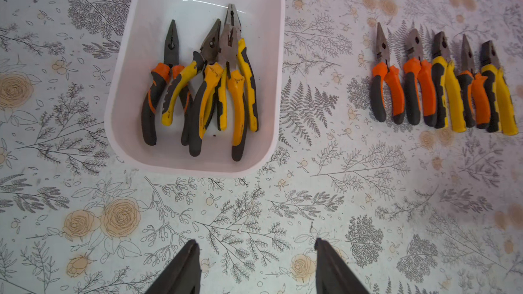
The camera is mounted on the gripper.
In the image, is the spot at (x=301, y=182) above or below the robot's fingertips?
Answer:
In the image, the spot at (x=301, y=182) is above the robot's fingertips.
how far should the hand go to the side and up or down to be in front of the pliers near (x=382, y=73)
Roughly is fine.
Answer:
Right 7 inches and up 1 inch.
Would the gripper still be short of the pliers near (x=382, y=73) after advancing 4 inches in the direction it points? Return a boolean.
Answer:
True
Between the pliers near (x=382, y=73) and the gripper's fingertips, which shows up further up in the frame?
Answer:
The pliers near (x=382, y=73) is further up in the frame.
